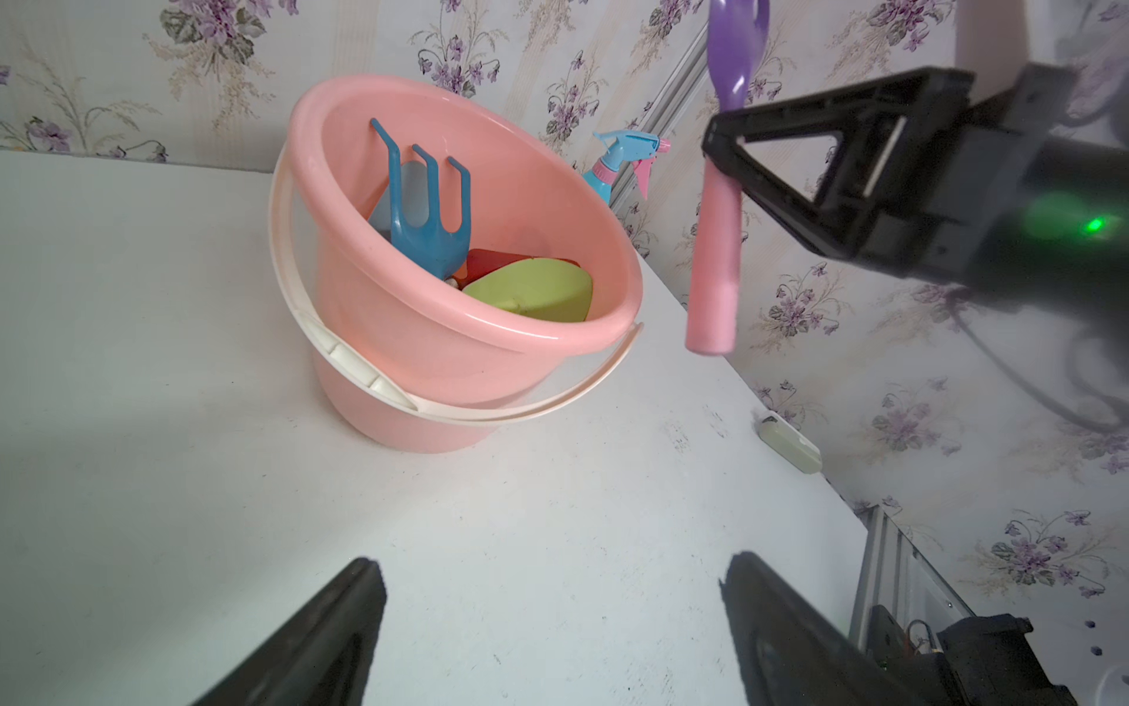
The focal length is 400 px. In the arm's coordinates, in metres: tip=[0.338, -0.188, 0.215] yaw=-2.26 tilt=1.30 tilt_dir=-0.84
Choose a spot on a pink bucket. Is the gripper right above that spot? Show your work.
Pink bucket: at (464, 354)
Spot straight below the gripper: (377, 688)
Gap right in the picture ≈ -0.022 m, after correcting for the viewing angle (in raw pixels, the point is right of the landing spot)
Gap up in the picture ≈ 0.104 m
Picture right, in the arm's axes = (cos(yaw), sin(yaw)) = (cos(-2.26), sin(-2.26)) = (-0.636, -0.772)
Picture up, in the arm's axes = (-sin(yaw), cos(yaw)) = (0.772, -0.636)
Move = gap right * picture right + gap up * picture up = -0.022 * (-0.636, -0.772) + 0.104 * (0.772, -0.636) = (0.094, -0.049) m
Target = tip + move = (0.338, -0.188) + (0.094, -0.049) = (0.432, -0.237) m
Length of the move = sqrt(0.094^2 + (-0.049)^2) = 0.106 m
Lined up (within 0.02 m)? 0.106 >= 0.02, so no
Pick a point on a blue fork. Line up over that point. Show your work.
Blue fork: at (437, 248)
Spot straight below the gripper: (377, 688)
Gap right in the picture ≈ -0.051 m, after correcting for the viewing angle (in raw pixels, the point is right of the landing spot)
Gap up in the picture ≈ 0.213 m
Picture right, in the arm's axes = (cos(yaw), sin(yaw)) = (cos(-2.26), sin(-2.26)) = (-0.636, -0.772)
Picture up, in the arm's axes = (-sin(yaw), cos(yaw)) = (0.772, -0.636)
Move = gap right * picture right + gap up * picture up = -0.051 * (-0.636, -0.772) + 0.213 * (0.772, -0.636) = (0.197, -0.096) m
Target = tip + move = (0.338, -0.188) + (0.197, -0.096) = (0.535, -0.284) m
Length of the move = sqrt(0.197^2 + (-0.096)^2) = 0.219 m
Lined up before moving (within 0.02 m)? 0.219 >= 0.02, so no
